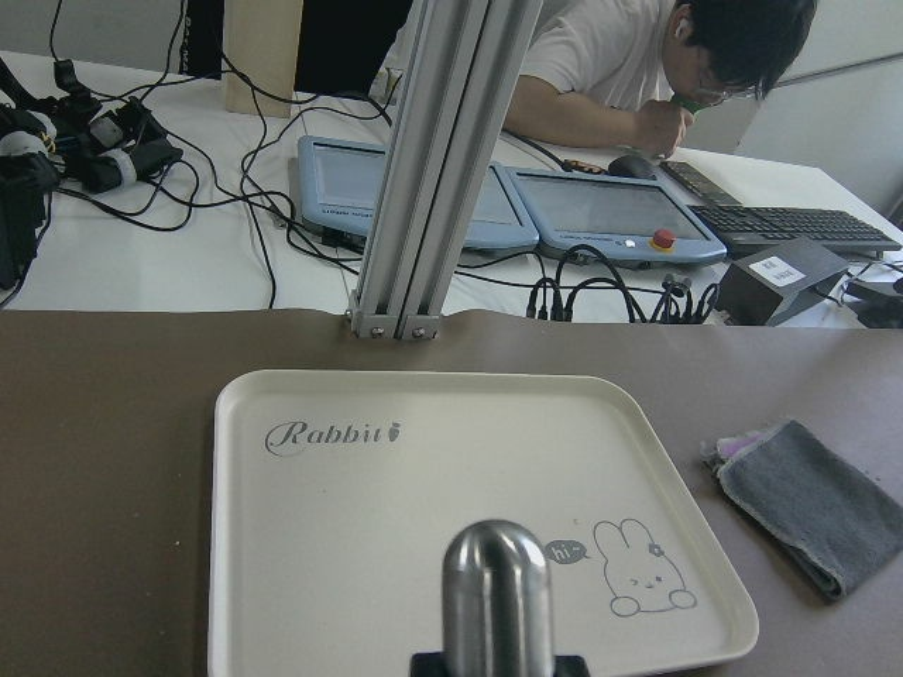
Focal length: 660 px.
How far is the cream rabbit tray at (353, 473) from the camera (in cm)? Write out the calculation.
True size ~ 30.7 cm
Edges: (213, 523), (706, 523)
Size in the image = 706 - 213 = 493 px
Depth = focal length * true size / size in the image = 660 * 30.7 / 493 = 41.1 cm
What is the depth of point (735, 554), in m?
0.43
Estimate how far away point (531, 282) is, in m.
0.80
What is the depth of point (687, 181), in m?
1.20
